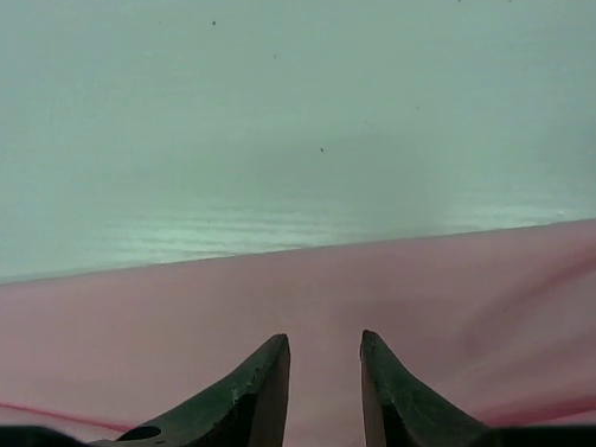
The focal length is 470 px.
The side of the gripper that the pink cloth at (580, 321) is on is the right.
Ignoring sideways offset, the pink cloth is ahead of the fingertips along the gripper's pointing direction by 2.0 centimetres.
